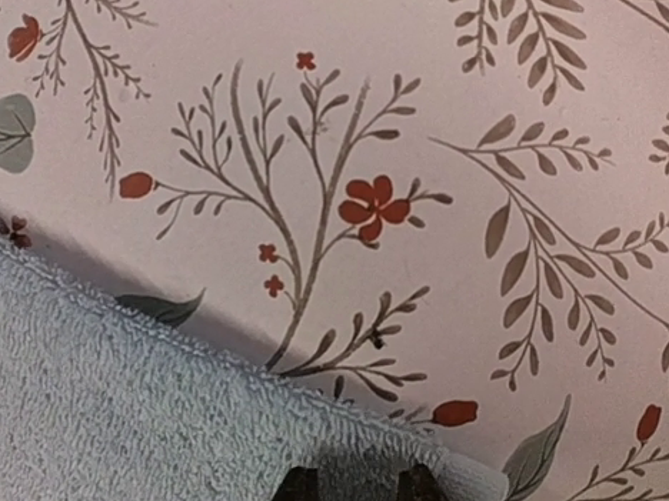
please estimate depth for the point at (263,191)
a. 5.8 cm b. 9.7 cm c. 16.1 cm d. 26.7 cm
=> b
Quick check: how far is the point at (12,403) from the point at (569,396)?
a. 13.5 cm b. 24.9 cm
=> a
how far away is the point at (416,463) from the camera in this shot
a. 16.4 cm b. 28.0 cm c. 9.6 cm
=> c
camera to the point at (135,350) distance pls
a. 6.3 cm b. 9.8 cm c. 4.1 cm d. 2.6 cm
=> b
